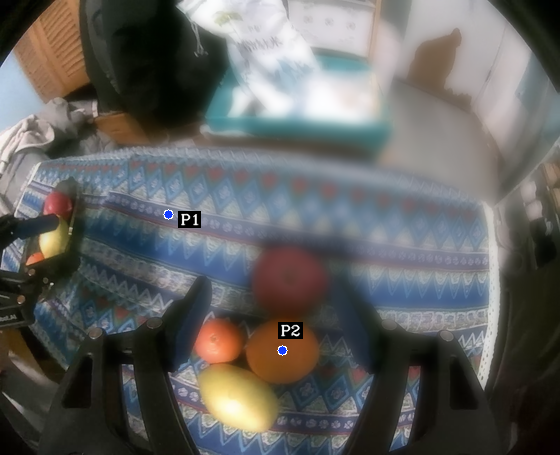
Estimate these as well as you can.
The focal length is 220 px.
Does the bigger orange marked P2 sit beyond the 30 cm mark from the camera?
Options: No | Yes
No
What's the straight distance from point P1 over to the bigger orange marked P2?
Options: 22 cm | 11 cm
22 cm
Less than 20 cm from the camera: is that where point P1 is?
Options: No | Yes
No
